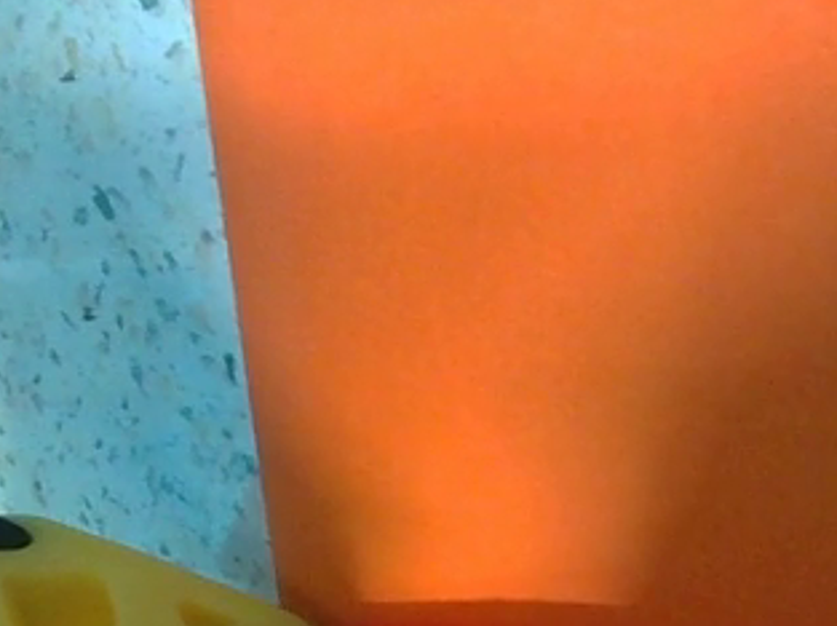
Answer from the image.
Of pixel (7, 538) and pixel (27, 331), pixel (7, 538) is higher.
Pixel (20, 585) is 3 centimeters above the table.
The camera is 7 centimeters above the table.
